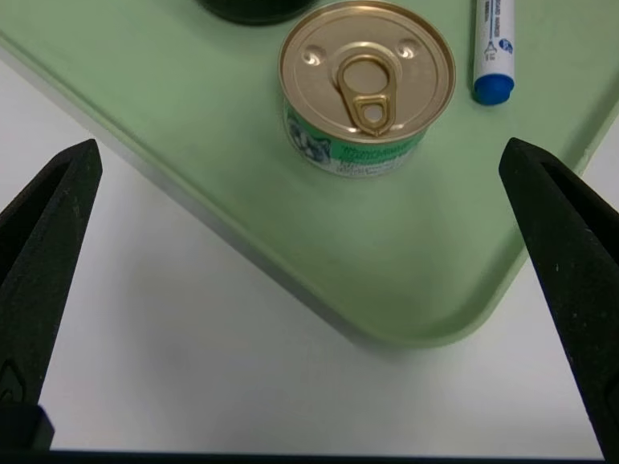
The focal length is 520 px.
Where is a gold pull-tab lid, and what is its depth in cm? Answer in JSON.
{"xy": [372, 107], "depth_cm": 19.1}
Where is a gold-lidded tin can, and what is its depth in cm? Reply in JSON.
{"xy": [365, 63], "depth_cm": 20.1}
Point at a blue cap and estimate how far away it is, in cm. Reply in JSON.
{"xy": [494, 85], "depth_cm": 21.9}
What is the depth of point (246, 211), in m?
0.215
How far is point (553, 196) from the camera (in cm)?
9.6
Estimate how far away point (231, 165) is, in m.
0.223
